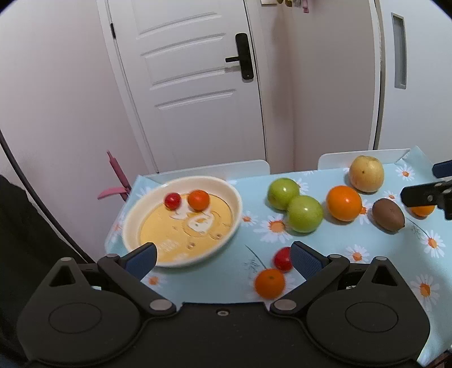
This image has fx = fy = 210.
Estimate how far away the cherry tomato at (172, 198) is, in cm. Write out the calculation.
Physical size ≈ 3.2 cm
Opposite edges: (172, 192), (172, 210)
Apparent size = 210 - 192 = 18 px
Depth = focal length · physical size / apparent size = 210 · 3.2 / 18 = 37.3 cm
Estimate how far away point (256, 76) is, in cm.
104.5
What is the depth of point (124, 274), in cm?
7.7
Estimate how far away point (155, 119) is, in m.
1.215
